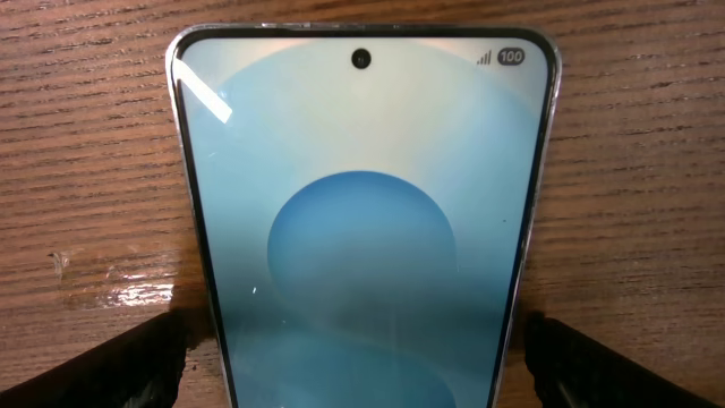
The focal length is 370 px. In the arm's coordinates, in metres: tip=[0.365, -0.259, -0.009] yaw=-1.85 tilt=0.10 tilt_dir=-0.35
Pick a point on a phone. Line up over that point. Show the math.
Phone: at (364, 129)
Going straight down, the gripper lands at: (359, 334)
Error right in the image: about 0.000 m
Error up in the image: about 0.054 m
Image right, in the arm's axes = (cos(yaw), sin(yaw)) = (cos(-1.85), sin(-1.85)) = (-0.276, -0.961)
Image up, in the arm's axes = (-sin(yaw), cos(yaw)) = (0.961, -0.276)
Move = error right * image right + error up * image up = 0.000 * (-0.276, -0.961) + 0.054 * (0.961, -0.276) = (0.052, -0.015) m
Target = tip + move = (0.365, -0.259) + (0.052, -0.015) = (0.417, -0.274) m
Length of the move = sqrt(0.052^2 + (-0.015)^2) = 0.054 m
Lined up before the move (within 0.02 m)? 0.054 >= 0.02, so no
